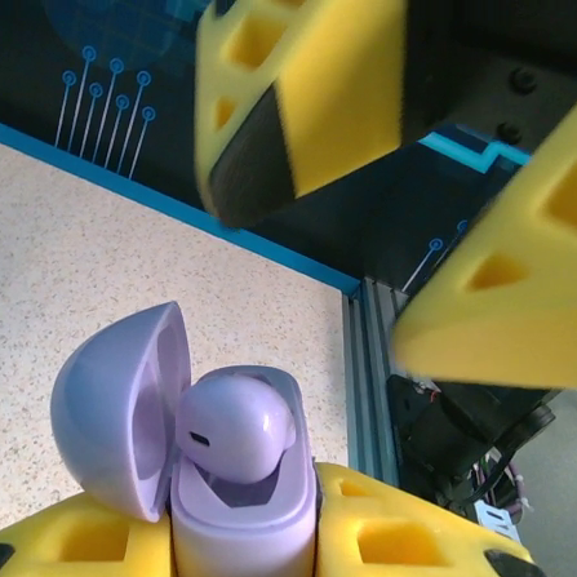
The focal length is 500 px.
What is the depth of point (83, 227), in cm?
56.0
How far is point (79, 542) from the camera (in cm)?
6.7
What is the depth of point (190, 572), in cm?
6.5
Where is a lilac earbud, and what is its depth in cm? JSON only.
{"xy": [235, 422], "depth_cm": 6.9}
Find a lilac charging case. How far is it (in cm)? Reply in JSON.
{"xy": [244, 536], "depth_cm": 6.1}
